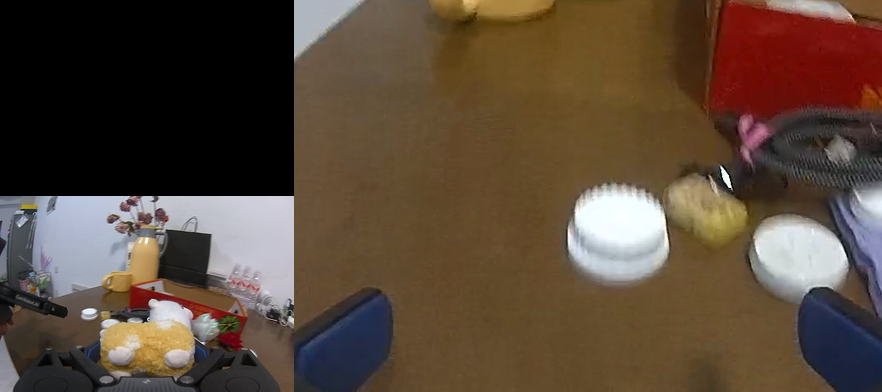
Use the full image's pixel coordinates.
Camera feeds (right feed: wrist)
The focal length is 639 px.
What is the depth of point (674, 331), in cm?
22.6
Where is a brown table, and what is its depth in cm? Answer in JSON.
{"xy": [429, 180], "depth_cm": 29.5}
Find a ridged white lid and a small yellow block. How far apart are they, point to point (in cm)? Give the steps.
Ridged white lid: at (618, 233), depth ≈ 24.6 cm
Small yellow block: at (706, 212), depth ≈ 26.8 cm
Offset across the image ≈ 3.9 cm
Depth offset = 26.8 - 24.6 = 2.2 cm
Straight-line distance = sqrt(offset across the image^2 + depth offset^2) = sqrt(3.9^2 + 2.2^2) = 4.5 cm
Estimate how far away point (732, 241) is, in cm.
26.9
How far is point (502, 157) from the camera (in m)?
0.316
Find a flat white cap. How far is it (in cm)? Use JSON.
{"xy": [799, 256], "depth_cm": 24.8}
